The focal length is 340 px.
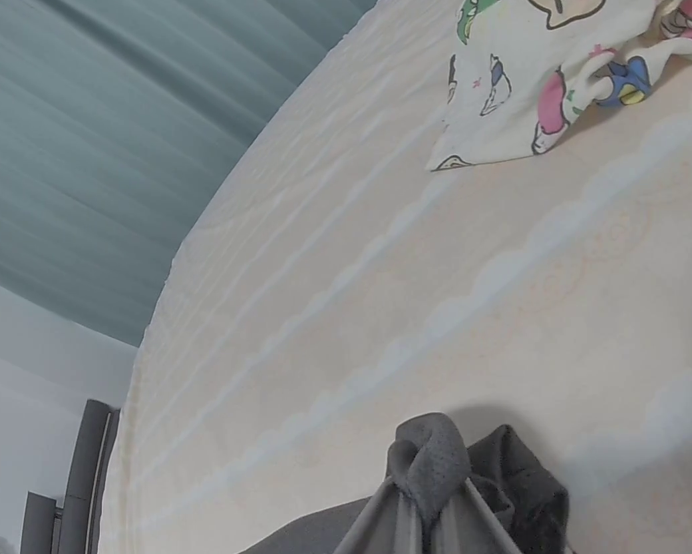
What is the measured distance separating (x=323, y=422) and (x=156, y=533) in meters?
0.337

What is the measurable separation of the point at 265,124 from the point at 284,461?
4.705 ft

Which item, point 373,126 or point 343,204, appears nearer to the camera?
point 343,204

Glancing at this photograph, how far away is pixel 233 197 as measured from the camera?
2.574ft

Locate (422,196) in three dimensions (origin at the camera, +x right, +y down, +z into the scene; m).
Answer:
(0.043, -0.046, 0.193)

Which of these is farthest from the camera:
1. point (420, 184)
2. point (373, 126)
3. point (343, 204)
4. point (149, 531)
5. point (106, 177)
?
point (106, 177)

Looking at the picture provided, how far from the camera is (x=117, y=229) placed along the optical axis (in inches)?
65.33

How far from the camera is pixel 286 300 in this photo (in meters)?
0.276

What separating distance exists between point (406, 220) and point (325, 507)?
6.17 inches

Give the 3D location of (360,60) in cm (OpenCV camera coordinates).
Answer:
(1.3, -35.3, 51.8)

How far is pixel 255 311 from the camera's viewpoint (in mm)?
322

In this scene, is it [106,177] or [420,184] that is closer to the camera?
[420,184]

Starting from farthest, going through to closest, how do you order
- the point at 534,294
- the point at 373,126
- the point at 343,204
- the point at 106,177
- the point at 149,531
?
the point at 106,177 → the point at 149,531 → the point at 373,126 → the point at 343,204 → the point at 534,294

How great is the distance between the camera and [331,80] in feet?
2.008

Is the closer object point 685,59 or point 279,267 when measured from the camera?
point 685,59

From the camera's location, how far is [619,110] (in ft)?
0.359

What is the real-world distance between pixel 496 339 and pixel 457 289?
0.106ft

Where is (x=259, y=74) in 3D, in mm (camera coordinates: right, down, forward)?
(-355, -775, 1246)

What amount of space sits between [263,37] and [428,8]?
1.004 metres

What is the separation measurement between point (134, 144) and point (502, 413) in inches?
68.16

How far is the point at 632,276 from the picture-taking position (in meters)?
0.083

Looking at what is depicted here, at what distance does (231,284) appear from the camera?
438 mm

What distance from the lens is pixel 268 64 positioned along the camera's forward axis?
48.21 inches
